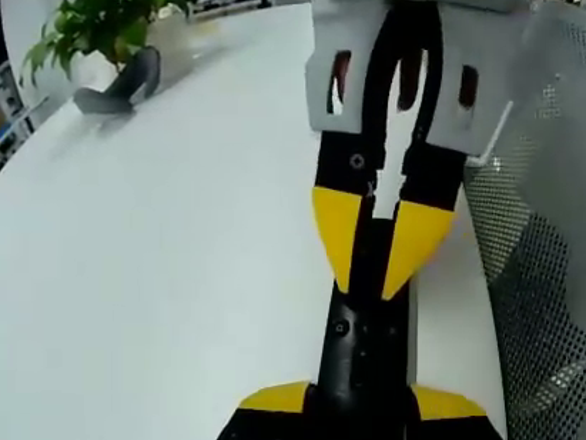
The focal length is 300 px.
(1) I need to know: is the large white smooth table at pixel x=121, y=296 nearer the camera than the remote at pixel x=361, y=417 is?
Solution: No.
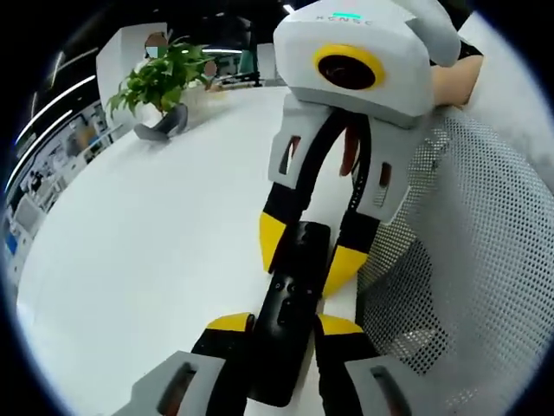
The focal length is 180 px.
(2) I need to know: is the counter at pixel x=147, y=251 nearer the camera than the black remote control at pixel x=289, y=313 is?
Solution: No.
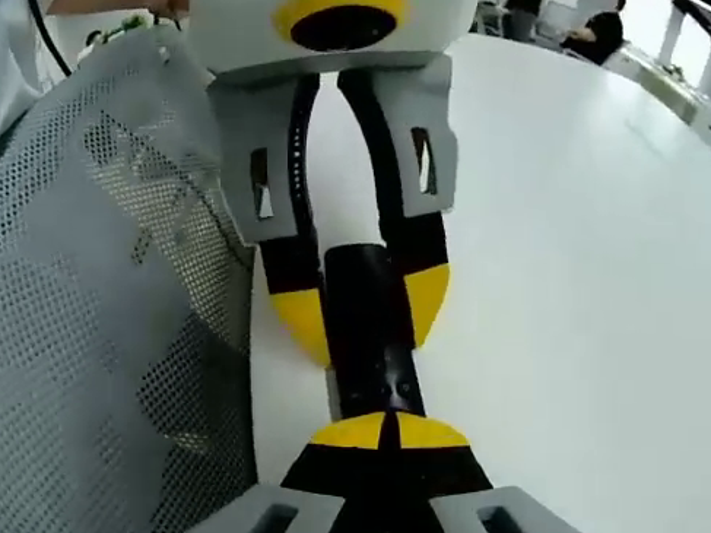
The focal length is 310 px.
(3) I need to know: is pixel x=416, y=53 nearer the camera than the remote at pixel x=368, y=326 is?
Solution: Yes.
